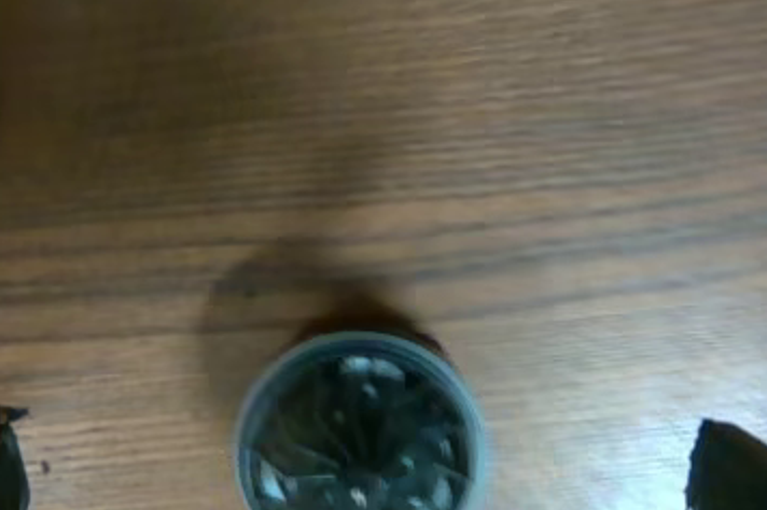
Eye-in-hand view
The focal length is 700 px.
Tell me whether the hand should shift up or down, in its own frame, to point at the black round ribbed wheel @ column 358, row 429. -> down
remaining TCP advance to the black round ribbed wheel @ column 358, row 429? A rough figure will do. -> 4 cm
